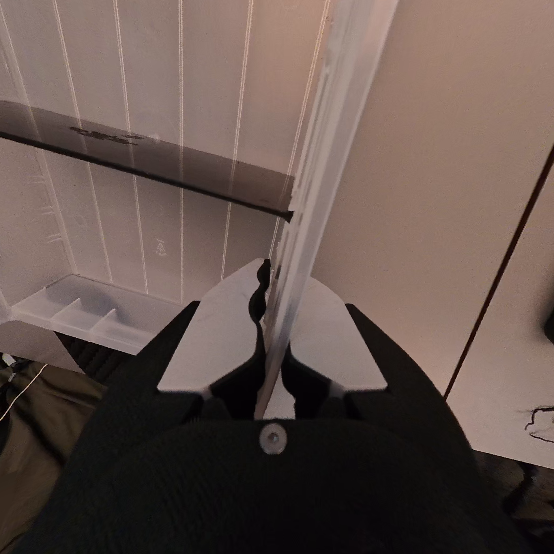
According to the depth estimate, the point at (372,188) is 6 inches from the camera.
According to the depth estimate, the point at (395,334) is 8 inches from the camera.
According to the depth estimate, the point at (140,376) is 3 inches from the camera.
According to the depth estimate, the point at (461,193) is 5 inches from the camera.
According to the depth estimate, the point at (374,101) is 5 inches from the camera.
